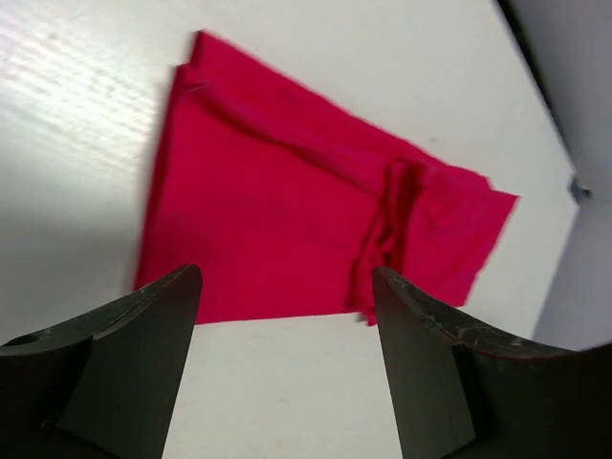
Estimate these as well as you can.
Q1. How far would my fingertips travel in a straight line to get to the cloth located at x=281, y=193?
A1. 0.128 m

